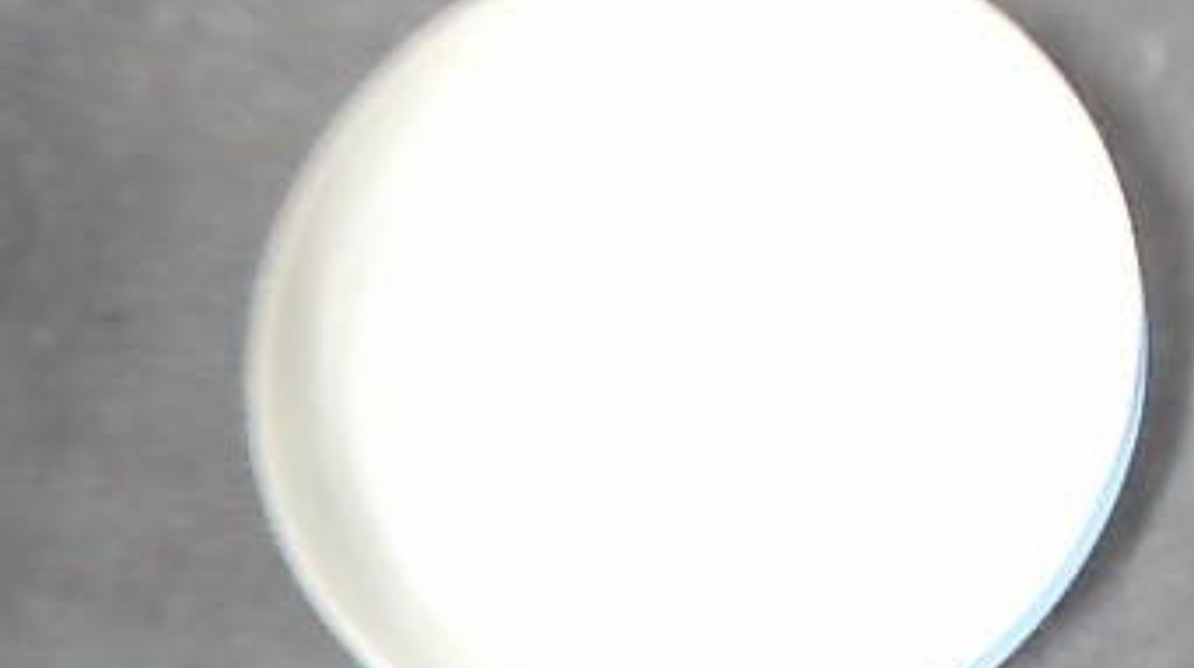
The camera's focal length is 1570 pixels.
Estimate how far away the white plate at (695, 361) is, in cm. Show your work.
Actual size ~ 21.3 cm
Opposite edges: (250, 356), (1143, 356)
Apparent size = 1143 - 250 = 893 px
Distance = focal length * actual size / apparent size = 1570 * 21.3 / 893 = 37.4 cm
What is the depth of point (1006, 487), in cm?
35.0
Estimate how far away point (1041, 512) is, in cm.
34.2
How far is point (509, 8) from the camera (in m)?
0.405
